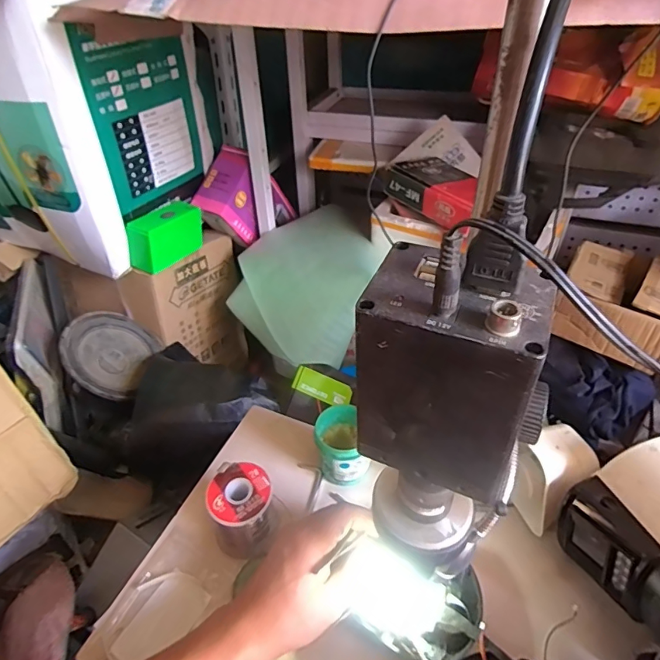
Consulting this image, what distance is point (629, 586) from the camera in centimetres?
38.0

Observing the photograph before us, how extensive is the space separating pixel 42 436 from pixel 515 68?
2.460 feet

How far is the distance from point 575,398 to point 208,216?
843 mm

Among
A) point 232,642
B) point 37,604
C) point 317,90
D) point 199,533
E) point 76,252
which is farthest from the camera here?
point 317,90

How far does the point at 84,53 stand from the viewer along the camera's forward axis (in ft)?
2.183

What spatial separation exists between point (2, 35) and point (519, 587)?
0.914 metres

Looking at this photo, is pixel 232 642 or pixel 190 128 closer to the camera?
pixel 232 642

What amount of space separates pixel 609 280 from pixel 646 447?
593mm

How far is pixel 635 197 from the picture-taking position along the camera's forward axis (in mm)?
1147

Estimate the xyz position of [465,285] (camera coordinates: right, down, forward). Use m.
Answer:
(0.050, -0.017, 0.175)

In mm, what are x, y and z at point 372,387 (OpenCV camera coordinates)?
(17, 23, 198)

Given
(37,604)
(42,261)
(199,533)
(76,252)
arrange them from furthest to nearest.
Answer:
(42,261), (76,252), (37,604), (199,533)

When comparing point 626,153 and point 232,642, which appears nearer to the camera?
point 232,642

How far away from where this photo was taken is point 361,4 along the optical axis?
1.601 ft

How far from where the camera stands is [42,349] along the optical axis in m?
0.859

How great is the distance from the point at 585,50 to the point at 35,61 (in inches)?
35.03

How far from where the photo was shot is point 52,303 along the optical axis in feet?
3.227

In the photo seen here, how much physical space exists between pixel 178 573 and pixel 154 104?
765 mm

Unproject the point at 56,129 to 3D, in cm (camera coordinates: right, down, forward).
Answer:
(-43.0, -31.5, 68.8)

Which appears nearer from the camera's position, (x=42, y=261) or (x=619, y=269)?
(x=619, y=269)

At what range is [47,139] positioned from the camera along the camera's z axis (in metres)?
0.702

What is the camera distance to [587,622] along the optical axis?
1.425 ft

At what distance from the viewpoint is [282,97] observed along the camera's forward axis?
1152 millimetres
